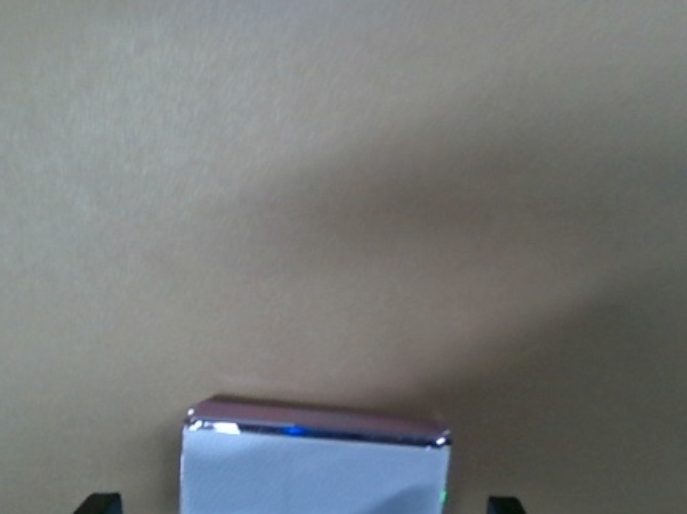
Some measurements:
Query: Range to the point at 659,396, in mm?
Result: 173 mm
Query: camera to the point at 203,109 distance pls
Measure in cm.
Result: 16.5 cm
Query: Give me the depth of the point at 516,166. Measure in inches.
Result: 6.5 in
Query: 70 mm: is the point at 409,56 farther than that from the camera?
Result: yes
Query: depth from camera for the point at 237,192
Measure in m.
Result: 0.168 m
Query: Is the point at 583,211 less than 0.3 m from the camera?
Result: yes
